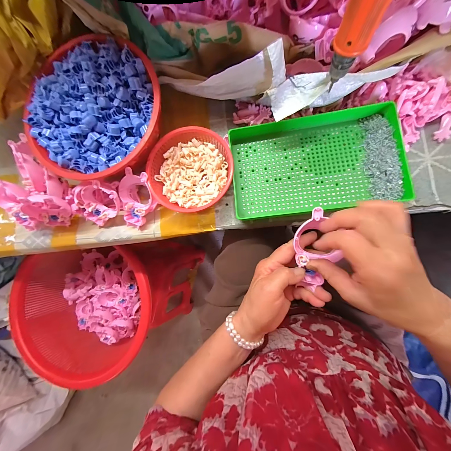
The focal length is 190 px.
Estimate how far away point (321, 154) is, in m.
0.284
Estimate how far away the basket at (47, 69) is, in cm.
31.2
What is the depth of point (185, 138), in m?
0.296
